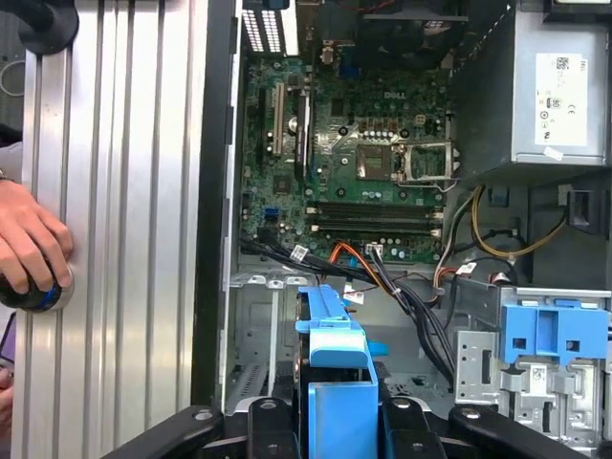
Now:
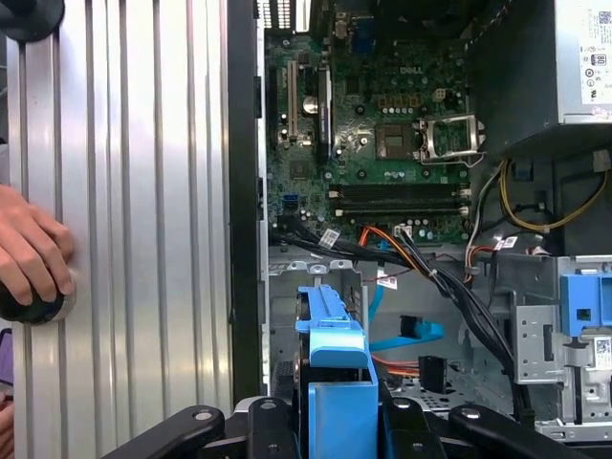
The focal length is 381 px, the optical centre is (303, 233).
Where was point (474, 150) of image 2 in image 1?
[448, 176]
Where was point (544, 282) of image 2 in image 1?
[490, 310]
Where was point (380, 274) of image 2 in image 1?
[347, 289]
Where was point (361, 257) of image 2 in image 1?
[329, 272]
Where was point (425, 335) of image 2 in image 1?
hidden
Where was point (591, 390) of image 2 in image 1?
[524, 414]
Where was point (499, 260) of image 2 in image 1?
[460, 284]
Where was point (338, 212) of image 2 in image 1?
[313, 228]
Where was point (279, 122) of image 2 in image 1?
[265, 140]
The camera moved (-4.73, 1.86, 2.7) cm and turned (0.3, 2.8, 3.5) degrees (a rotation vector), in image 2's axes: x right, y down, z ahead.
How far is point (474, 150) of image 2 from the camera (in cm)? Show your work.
In image 1: (448, 176)
Lens distortion: small
With the camera's turn undone = (448, 176) rotated by (-0.3, -2.8, -3.5) degrees = (423, 171)
Shift in x = 423 − 474 = -51 px
Pixels from centre = 423 − 303 = 120 px
Depth = (focal length × move right − pixels from centre × move ahead) ÷ shift = (381 × (-4.73) − 120 × 2.7) ÷ (-51) = (-1802.13 − 324) ÷ (-51) = -2126.13 ÷ (-51) = 41.7 cm
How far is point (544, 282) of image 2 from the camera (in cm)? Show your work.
In image 1: (490, 310)
Lens distortion: small
With the camera's turn undone = (490, 310) rotated by (-0.3, -2.8, -3.5) degrees = (472, 300)
Shift in x = 472 − 544 = -72 px
Pixels from centre = 472 − 303 = 169 px
Depth = (focal length × move right − pixels from centre × move ahead) ÷ shift = (381 × (-4.73) − 169 × 2.7) ÷ (-72) = (-1802.13 − 456.3) ÷ (-72) = -2258.43 ÷ (-72) = 31.4 cm
